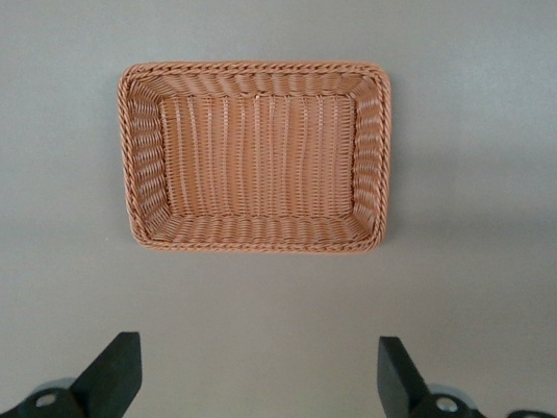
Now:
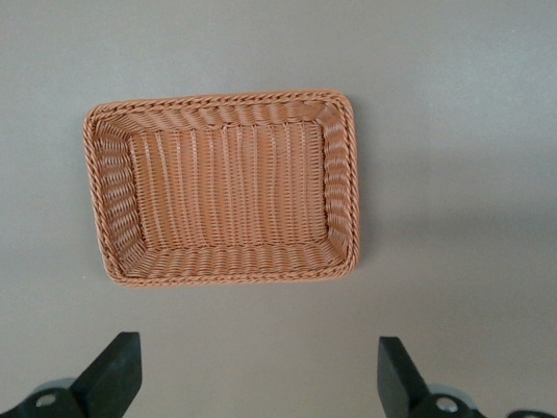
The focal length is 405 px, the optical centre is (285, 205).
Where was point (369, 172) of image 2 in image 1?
[398, 150]
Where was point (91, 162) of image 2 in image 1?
[123, 122]
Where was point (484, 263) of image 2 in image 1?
[505, 248]
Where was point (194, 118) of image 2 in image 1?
[228, 84]
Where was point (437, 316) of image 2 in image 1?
[454, 297]
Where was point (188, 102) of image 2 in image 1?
[226, 67]
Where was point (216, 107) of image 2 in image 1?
[252, 74]
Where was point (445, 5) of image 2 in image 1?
out of view
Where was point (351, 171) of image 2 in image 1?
[384, 147]
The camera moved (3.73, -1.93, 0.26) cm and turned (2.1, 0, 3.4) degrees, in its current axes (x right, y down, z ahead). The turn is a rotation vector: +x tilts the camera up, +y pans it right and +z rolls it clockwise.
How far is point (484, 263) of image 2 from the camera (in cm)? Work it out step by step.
Match in image 1: (505, 248)
Lens distortion: small
With the camera's turn undone = (505, 248) rotated by (-2.1, 0, -3.4) degrees = (508, 250)
Shift in x = 508 − 484 = 24 px
Pixels from centre = 508 − 285 = 223 px
Depth = (focal length × move right − pixels from centre × move ahead) / shift = (405 × 3.73 − 223 × 0.26) / 24 = (1510.65 − 57.98) / 24 = 1452.67 / 24 = 60.5 cm
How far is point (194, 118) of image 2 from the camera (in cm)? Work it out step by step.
Match in image 1: (228, 84)
Lens distortion: small
With the camera's turn undone = (228, 84) rotated by (-2.1, 0, -3.4) degrees = (222, 104)
Shift in x = 222 − 194 = 28 px
Pixels from centre = 222 − 285 = -63 px
Depth = (focal length × move right − pixels from centre × move ahead) / shift = (405 × 3.73 − (-63) × 0.26) / 28 = (1510.65 − (-16.38)) / 28 = 1527.03 / 28 = 54.5 cm
